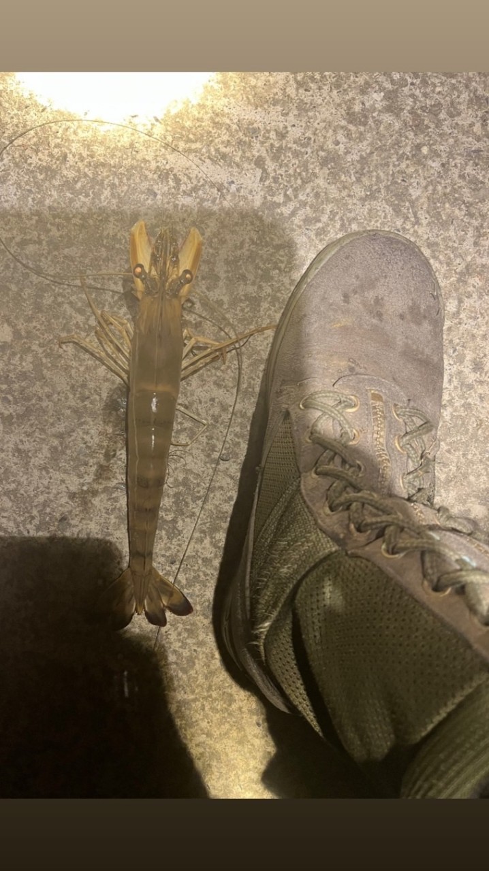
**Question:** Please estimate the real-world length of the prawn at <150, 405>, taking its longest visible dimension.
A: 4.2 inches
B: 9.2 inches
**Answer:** B

